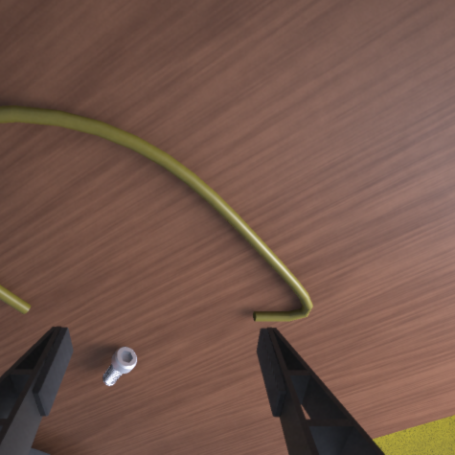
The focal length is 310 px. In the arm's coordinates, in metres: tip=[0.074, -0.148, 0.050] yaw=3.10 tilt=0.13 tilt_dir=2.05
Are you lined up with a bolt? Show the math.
Bolt: at (120, 365)
Going straight down, the gripper lands at: (163, 233)
Offset right in the image: about -0.029 m
Offset up in the image: about -0.090 m
Image right, in the arm's axes = (cos(yaw), sin(yaw)) = (cos(3.10), sin(3.10)) = (-0.999, 0.042)
Image up, in the arm's axes = (-sin(yaw), cos(yaw)) = (-0.042, -0.999)
Move = offset right * image right + offset up * image up = -0.029 * (-0.999, 0.042) + (-0.090) * (-0.042, -0.999) = (0.033, 0.089) m
New position = tip + move = (0.074, -0.148) + (0.033, 0.089) = (0.107, -0.059) m
Length of the move = sqrt(0.033^2 + 0.089^2) = 0.095 m
Lined up (within 0.02 m)? 0.095 >= 0.02, so no
